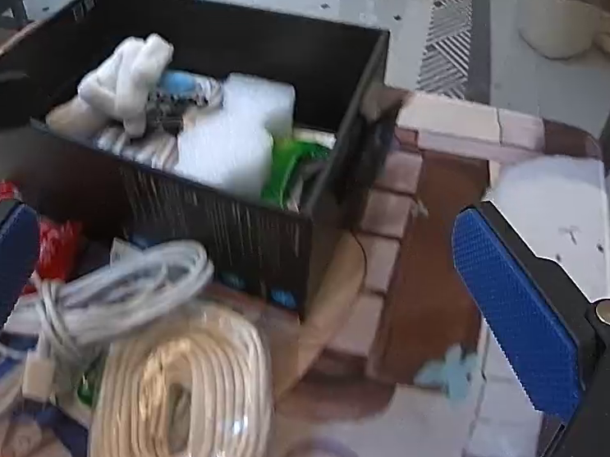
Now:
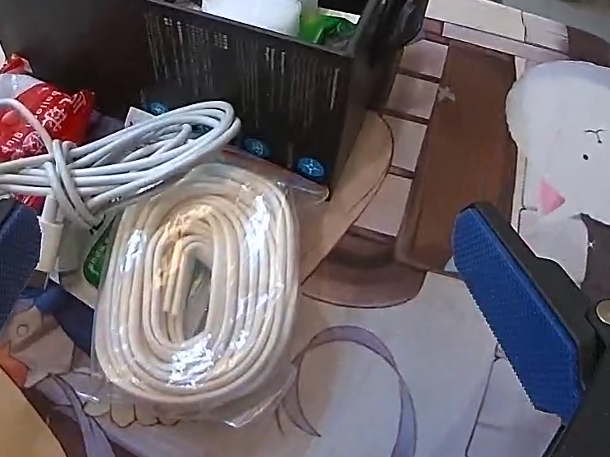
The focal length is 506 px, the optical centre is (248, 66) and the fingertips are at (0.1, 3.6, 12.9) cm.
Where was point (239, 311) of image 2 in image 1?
[217, 433]
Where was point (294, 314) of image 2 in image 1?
[269, 433]
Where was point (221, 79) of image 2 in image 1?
[194, 224]
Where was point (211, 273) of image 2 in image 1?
[191, 402]
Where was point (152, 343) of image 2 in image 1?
out of view
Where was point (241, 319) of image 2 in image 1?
[220, 440]
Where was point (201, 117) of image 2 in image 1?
[178, 258]
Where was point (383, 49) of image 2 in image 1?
[350, 188]
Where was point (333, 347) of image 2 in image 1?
out of view
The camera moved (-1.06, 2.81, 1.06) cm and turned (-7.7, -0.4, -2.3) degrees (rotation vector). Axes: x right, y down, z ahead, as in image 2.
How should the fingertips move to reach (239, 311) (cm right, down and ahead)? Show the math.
Match in image 1: (217, 433)
Lens distortion: too large to triangulate
Estimated depth ~ 13.2 cm
Right of the camera ~ -0.3 cm
Down from the camera ~ 7.0 cm
Offset = (right, down, depth) - fingertips = (-0.3, 7.0, 13.2) - (0.1, 3.6, 12.9) = (-0.4, 3.4, 0.3) cm
Would the fingertips close on that exact spot? no
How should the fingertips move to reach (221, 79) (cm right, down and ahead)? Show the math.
Match in image 1: (194, 224)
Lens distortion: too large to triangulate
Estimated depth ~ 17.0 cm
Right of the camera = (x - centre x) * depth / focal length = (221 - 248) * 17.0 / 506 = -0.9 cm
Down from the camera = (y - centre y) * depth / focal length = (79 - 66) * 17.0 / 506 = 0.4 cm
Offset = (right, down, depth) - fingertips = (-0.9, 0.4, 17.0) - (0.1, 3.6, 12.9) = (-1.0, -3.2, 4.1) cm
Would the fingertips close on that exact spot? no
